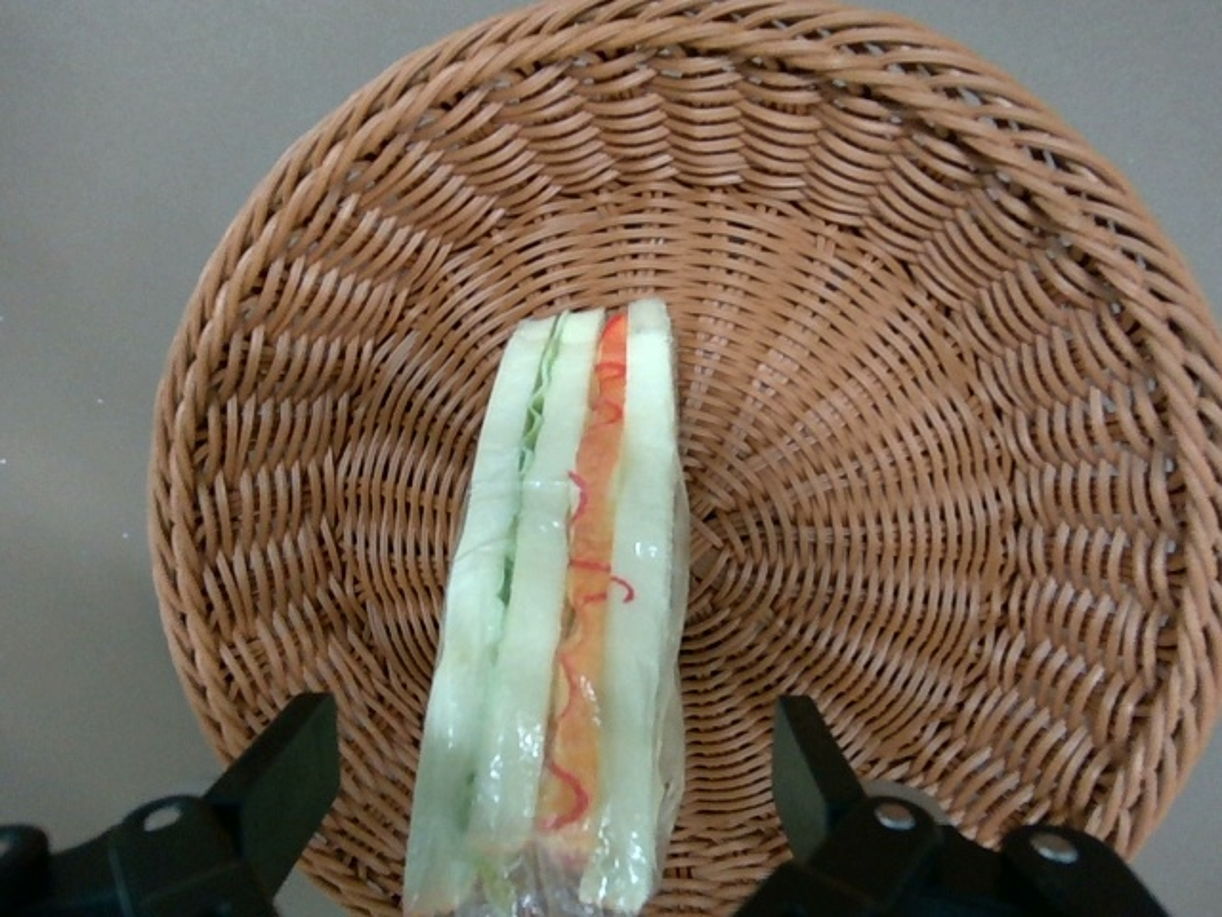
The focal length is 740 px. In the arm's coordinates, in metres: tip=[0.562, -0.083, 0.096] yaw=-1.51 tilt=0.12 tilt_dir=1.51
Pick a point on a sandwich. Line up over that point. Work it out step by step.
Sandwich: at (564, 612)
Where the gripper would land: (561, 705)
Offset right in the picture ≈ 0.000 m
Offset up in the picture ≈ 0.021 m
Picture right, in the arm's axes = (cos(yaw), sin(yaw)) = (cos(-1.51), sin(-1.51)) = (0.061, -0.998)
Picture up, in the arm's axes = (-sin(yaw), cos(yaw)) = (0.998, 0.061)
Move = offset right * picture right + offset up * picture up = 0.000 * (0.061, -0.998) + 0.021 * (0.998, 0.061) = (0.021, 0.001) m
Target = tip + move = (0.562, -0.083) + (0.021, 0.001) = (0.583, -0.082) m
Distance to move = sqrt(0.021^2 + 0.001^2) = 0.021 m
Lined up before moving (within 0.02 m)? 0.021 >= 0.02, so no
